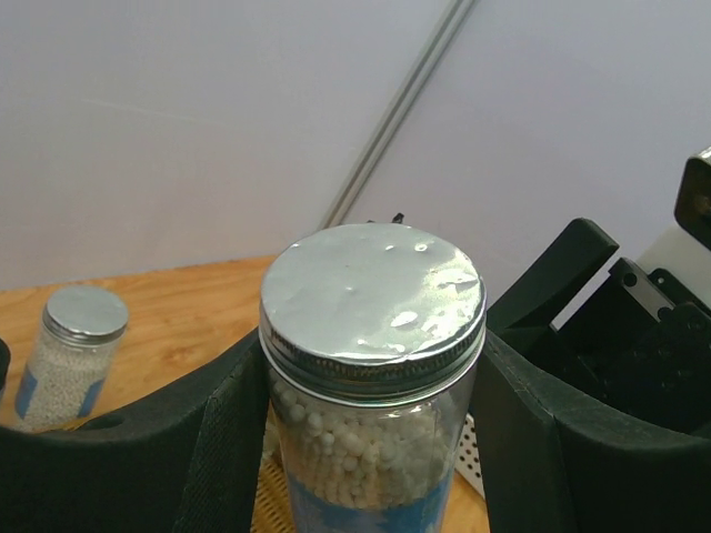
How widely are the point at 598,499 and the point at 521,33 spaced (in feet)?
2.68

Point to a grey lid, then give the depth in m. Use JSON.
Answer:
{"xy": [372, 293], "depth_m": 0.116}

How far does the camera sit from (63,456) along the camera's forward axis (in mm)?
45

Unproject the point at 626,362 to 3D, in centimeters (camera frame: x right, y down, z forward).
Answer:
(11.1, 3.9, 18.8)

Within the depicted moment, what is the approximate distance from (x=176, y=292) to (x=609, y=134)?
26.37 inches

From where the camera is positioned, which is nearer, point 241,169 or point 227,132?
point 227,132

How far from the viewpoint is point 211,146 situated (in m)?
0.62

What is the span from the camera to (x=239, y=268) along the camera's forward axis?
2.658ft

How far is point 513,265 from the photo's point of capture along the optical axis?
2.599ft

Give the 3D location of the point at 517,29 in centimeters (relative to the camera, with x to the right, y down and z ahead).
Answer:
(25.5, -37.4, 74.0)

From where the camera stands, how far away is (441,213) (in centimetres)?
84.9

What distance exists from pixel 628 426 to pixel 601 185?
73.2cm

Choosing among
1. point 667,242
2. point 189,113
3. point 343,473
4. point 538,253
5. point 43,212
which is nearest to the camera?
point 343,473

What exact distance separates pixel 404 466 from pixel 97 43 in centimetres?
47.7

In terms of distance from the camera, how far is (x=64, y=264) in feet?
1.91

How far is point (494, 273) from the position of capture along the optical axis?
2.662 ft

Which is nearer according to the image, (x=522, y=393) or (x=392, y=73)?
(x=522, y=393)

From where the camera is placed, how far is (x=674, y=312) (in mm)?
176
